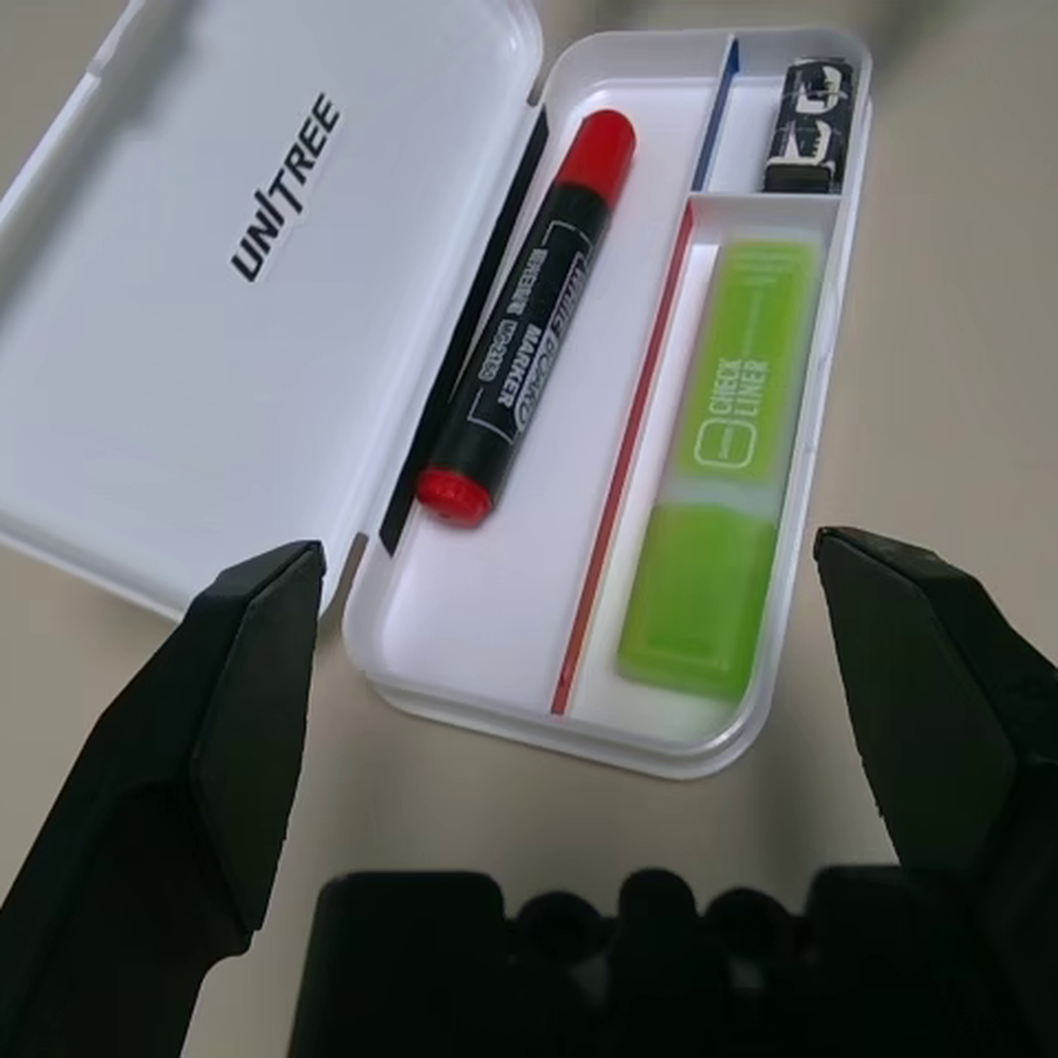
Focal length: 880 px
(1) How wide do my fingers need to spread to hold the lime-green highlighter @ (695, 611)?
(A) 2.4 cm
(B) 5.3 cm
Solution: (A) 2.4 cm
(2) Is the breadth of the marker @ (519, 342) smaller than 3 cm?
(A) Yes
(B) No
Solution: (A) Yes
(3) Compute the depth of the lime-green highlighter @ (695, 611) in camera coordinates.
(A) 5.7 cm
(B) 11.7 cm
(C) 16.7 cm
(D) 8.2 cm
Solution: (C) 16.7 cm
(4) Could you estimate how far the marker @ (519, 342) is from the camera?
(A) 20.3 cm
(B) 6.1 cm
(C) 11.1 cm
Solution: (A) 20.3 cm
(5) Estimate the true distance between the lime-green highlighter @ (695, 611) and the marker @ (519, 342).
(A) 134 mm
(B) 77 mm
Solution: (B) 77 mm
